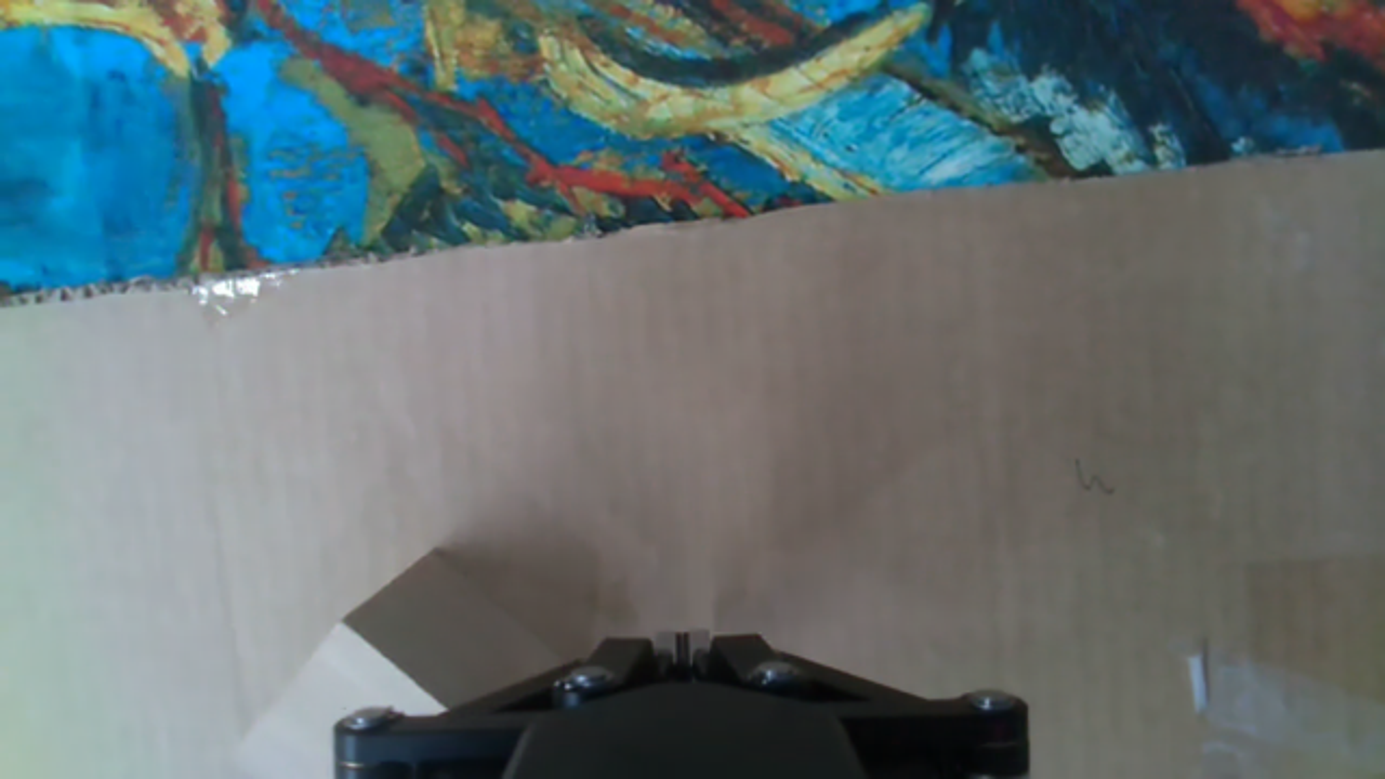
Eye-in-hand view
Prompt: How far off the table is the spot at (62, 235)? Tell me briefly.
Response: The spot at (62, 235) is 0 millimetres above the table.

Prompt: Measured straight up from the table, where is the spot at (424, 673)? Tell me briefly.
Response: Relative to the table, the height of the spot at (424, 673) is 55 millimetres.

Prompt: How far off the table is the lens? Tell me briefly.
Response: The lens's height over the table is 269 millimetres.

